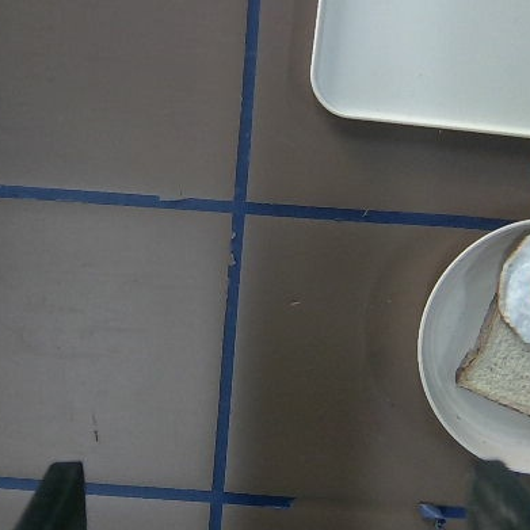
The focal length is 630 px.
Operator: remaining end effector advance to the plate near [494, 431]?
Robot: 33.0 centimeters
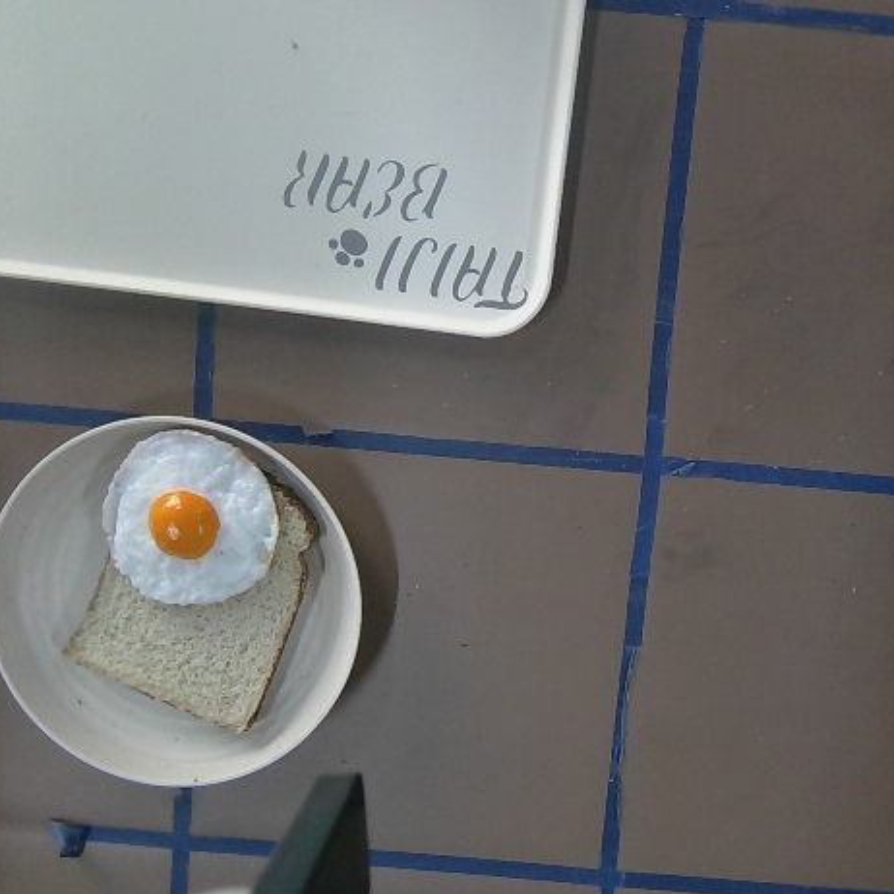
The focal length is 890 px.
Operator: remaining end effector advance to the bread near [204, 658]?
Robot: 31.4 centimeters
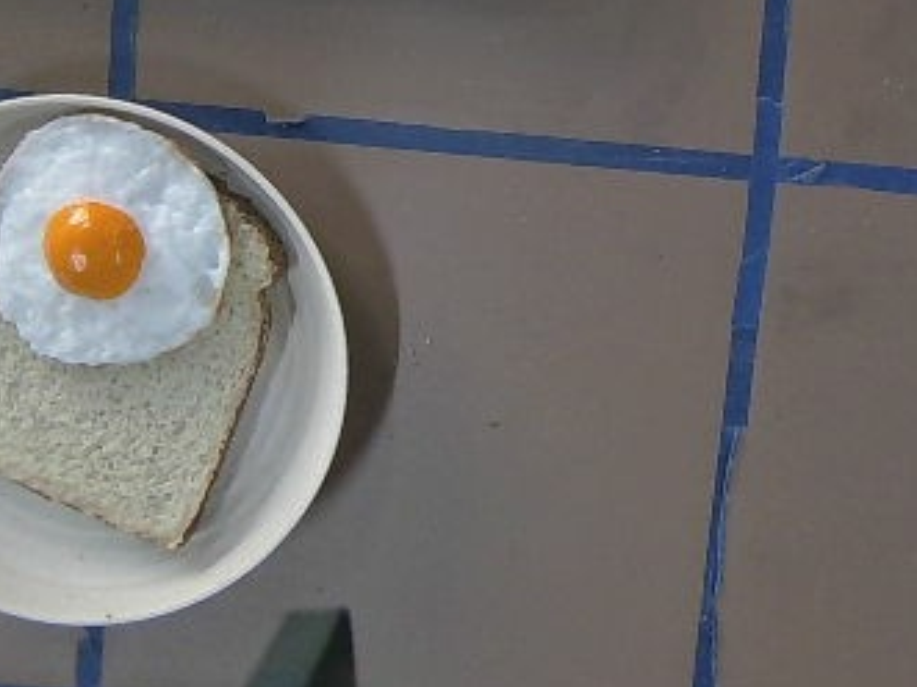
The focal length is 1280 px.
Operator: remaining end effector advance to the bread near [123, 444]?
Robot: 31.5 centimeters
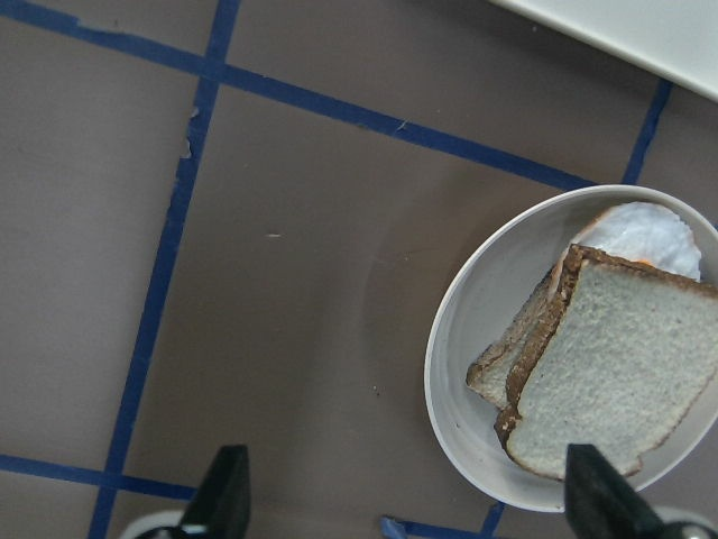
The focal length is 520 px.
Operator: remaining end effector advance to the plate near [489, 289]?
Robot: 14.5 centimeters
